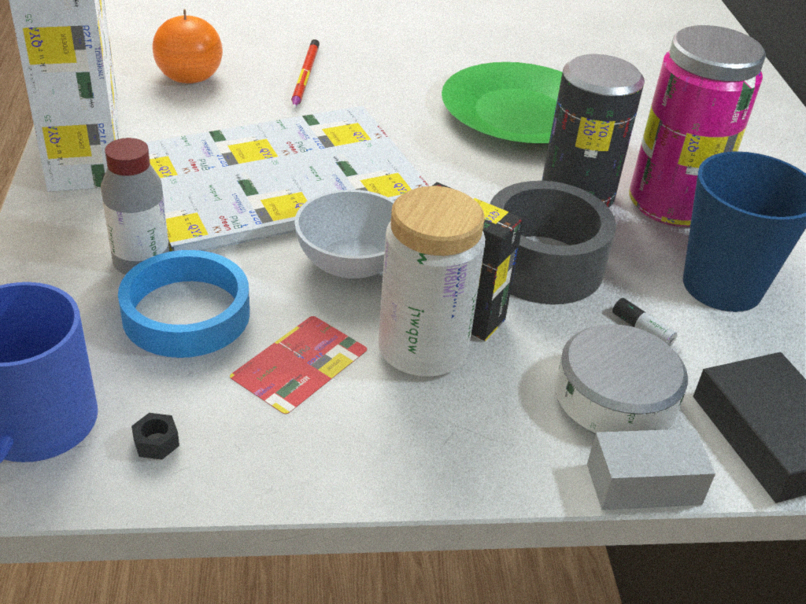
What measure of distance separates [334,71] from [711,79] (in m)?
0.41

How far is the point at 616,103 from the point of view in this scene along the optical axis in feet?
2.54

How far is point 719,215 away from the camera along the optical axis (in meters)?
0.71

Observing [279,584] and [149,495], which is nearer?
[149,495]

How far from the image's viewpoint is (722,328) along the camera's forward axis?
74.4cm

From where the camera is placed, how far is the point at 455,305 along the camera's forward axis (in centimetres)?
63.8

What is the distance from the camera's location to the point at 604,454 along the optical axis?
1.963 ft

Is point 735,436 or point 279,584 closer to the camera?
point 735,436

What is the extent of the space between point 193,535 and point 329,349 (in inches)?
6.82

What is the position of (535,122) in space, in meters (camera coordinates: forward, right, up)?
(0.955, 0.129, 0.175)

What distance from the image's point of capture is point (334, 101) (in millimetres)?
968

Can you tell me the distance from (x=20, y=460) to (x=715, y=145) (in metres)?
0.56

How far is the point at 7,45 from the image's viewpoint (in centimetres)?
293.2

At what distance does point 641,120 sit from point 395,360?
0.45 metres

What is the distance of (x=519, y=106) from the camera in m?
0.98

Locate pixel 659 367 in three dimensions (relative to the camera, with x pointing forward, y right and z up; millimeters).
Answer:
(655, 171, -44)

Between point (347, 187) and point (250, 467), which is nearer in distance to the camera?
point (250, 467)
